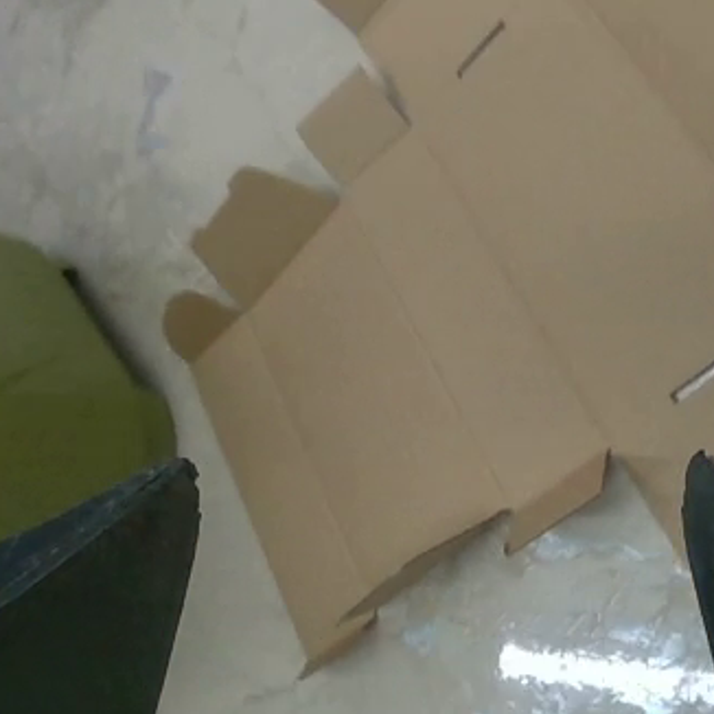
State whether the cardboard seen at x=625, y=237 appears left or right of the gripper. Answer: right
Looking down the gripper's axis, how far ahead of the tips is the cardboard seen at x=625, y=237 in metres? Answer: 0.169 m
